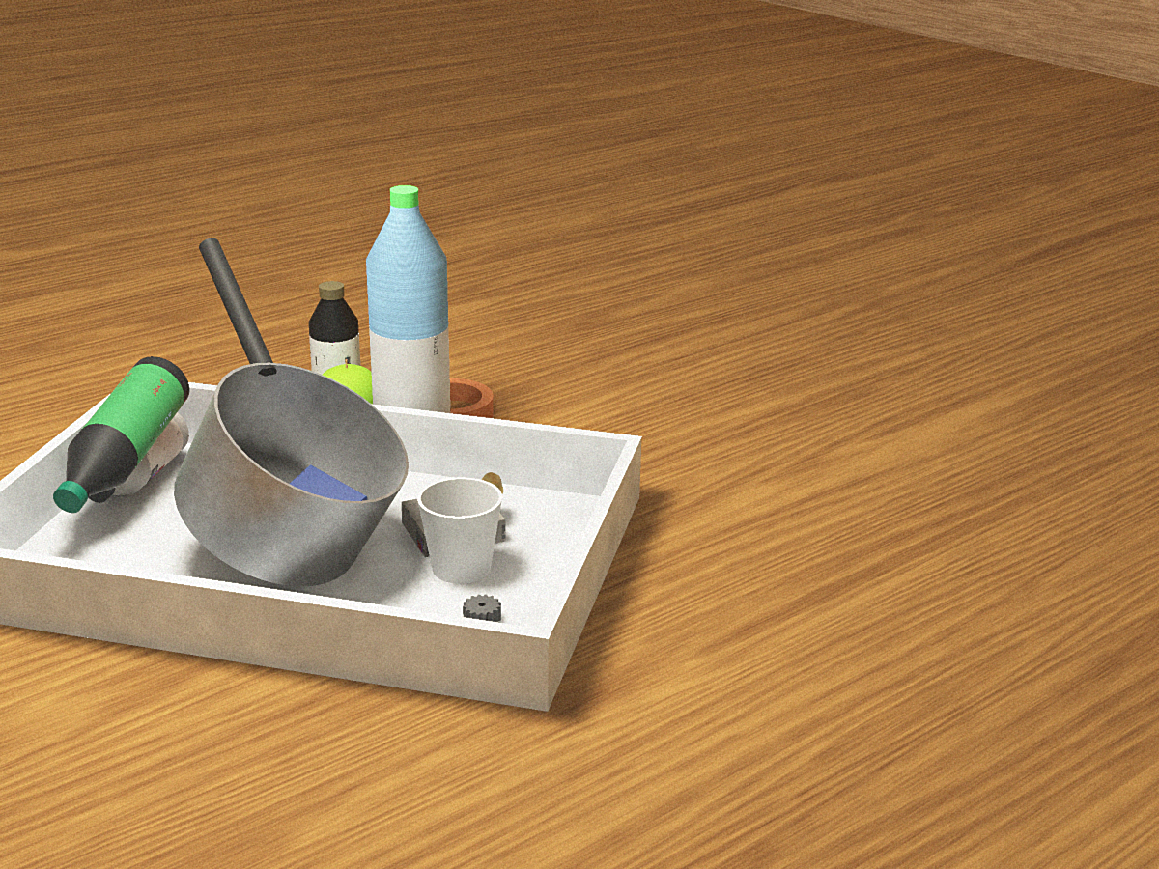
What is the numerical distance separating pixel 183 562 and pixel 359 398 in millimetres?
240

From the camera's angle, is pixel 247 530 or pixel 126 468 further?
pixel 126 468

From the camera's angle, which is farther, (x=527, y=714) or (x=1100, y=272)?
(x=1100, y=272)

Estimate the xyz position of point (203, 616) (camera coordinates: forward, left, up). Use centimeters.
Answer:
(134.5, 33.7, -16.3)

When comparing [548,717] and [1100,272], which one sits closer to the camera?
[548,717]

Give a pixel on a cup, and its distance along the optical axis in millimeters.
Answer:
[460,537], 1444 millimeters

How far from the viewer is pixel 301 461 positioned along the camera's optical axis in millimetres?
1576

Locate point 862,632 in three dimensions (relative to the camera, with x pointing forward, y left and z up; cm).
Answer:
(141.7, -26.7, -18.7)

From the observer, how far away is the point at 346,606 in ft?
4.283

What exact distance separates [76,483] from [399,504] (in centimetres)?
33.4

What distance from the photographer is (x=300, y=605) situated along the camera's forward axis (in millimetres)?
1313

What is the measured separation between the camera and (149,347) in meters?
2.004

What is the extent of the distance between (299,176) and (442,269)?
3.882ft

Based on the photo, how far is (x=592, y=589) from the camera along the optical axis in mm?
1439

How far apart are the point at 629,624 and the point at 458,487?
8.90 inches

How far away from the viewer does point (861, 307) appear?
2179mm

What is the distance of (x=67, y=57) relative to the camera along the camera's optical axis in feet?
11.699

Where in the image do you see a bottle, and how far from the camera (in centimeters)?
(122, 431), 152.6 centimeters

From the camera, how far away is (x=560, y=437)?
63.99 inches
